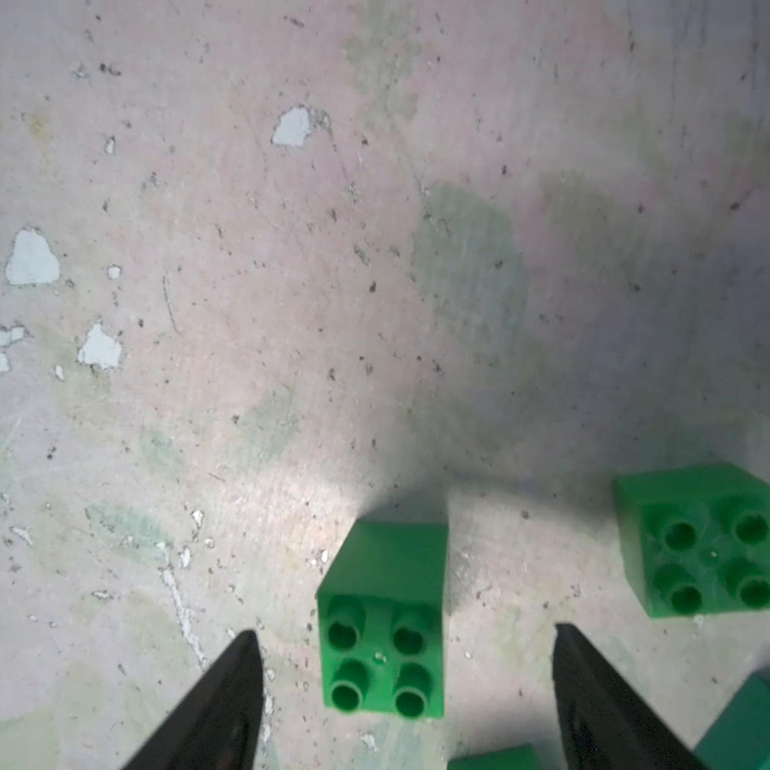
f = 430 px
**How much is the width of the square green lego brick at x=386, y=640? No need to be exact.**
3 centimeters

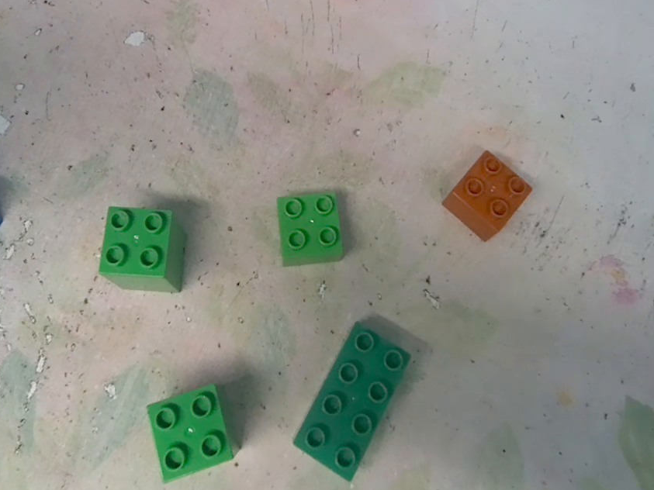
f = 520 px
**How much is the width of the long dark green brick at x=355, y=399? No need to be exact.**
3 centimeters

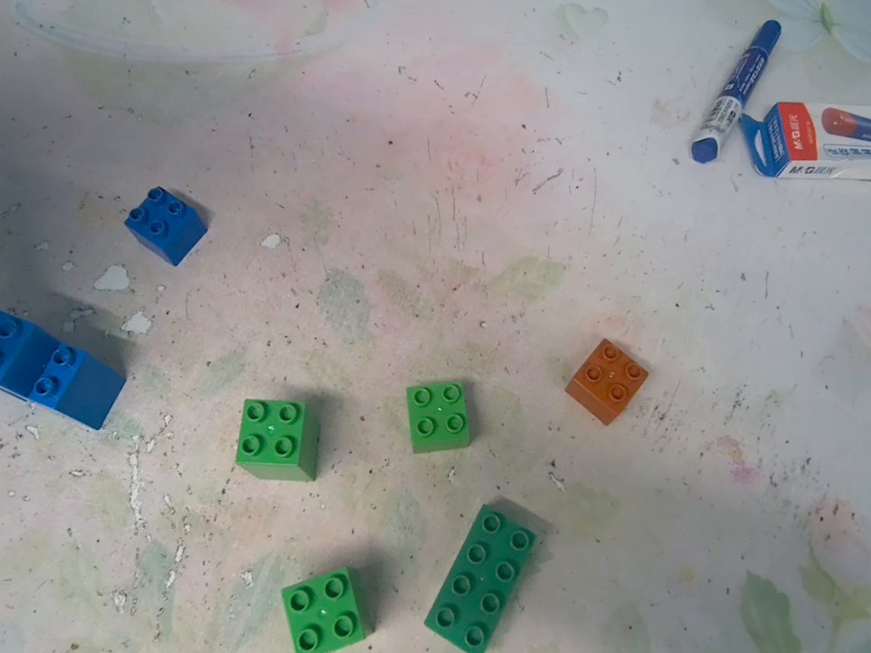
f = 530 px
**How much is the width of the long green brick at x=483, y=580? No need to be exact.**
3 centimeters

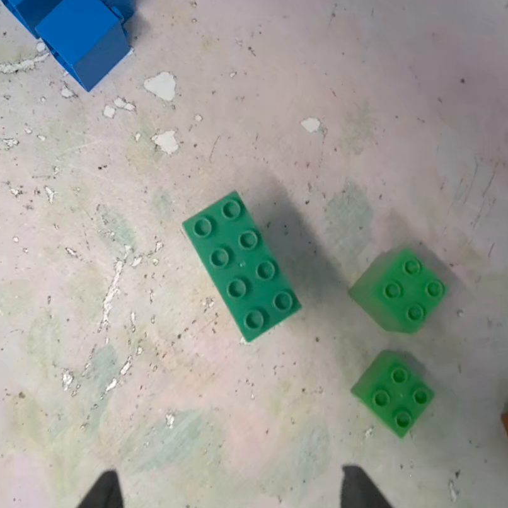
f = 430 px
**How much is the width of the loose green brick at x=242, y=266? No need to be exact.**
3 centimeters

